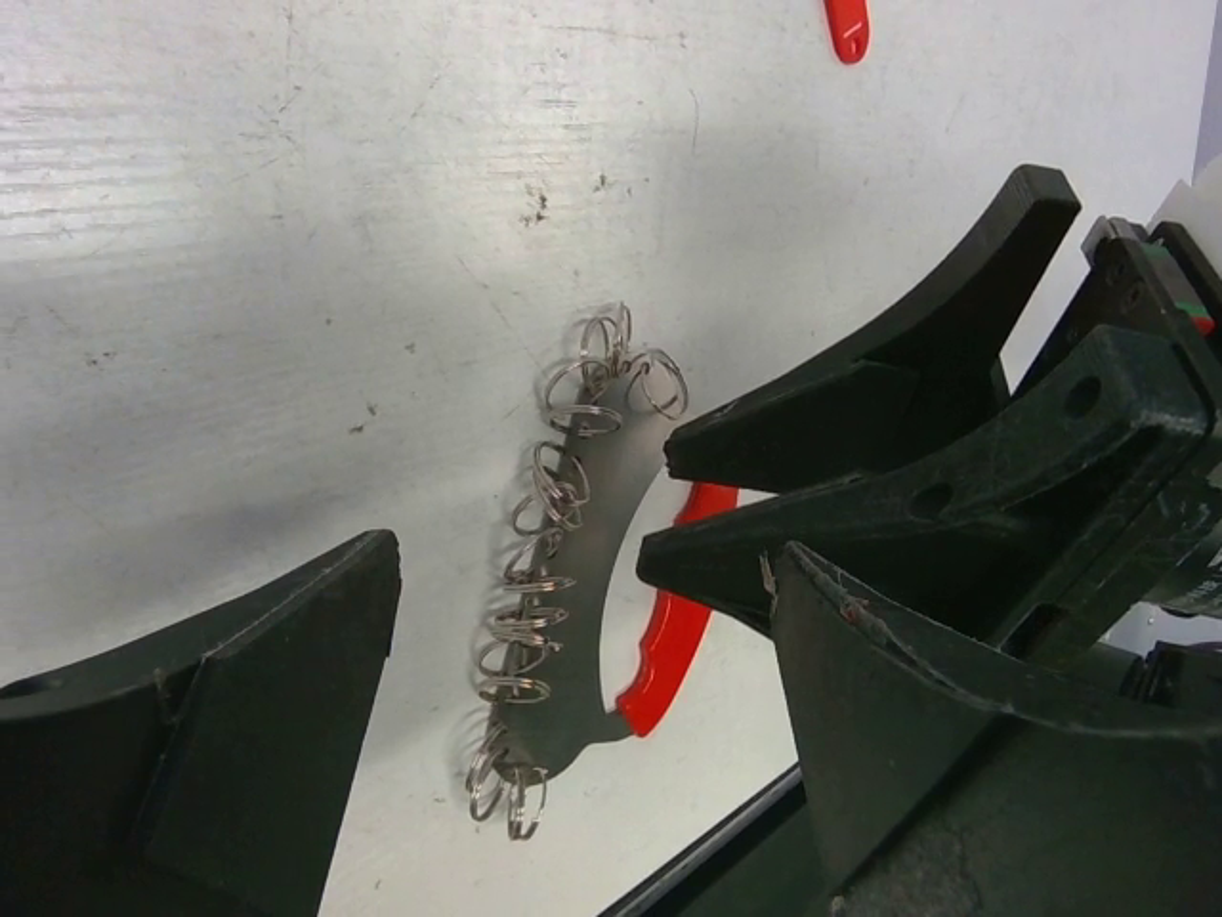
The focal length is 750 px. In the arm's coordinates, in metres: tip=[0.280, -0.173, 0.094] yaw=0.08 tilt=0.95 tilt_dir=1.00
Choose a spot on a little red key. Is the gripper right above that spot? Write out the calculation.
Little red key: at (850, 37)
Going straight down, the gripper lands at: (409, 487)
Offset right in the picture ≈ 0.185 m
Offset up in the picture ≈ 0.157 m
Picture right, in the arm's axes = (cos(yaw), sin(yaw)) = (cos(0.08), sin(0.08)) = (0.997, 0.080)
Picture up, in the arm's axes = (-sin(yaw), cos(yaw)) = (-0.080, 0.997)
Move = offset right * picture right + offset up * picture up = 0.185 * (0.997, 0.080) + 0.157 * (-0.080, 0.997) = (0.172, 0.171) m
Target = tip + move = (0.280, -0.173) + (0.172, 0.171) = (0.452, -0.002) m
Length of the move = sqrt(0.172^2 + 0.171^2) = 0.243 m
Lined up (within 0.02 m)? 0.243 >= 0.02, so no
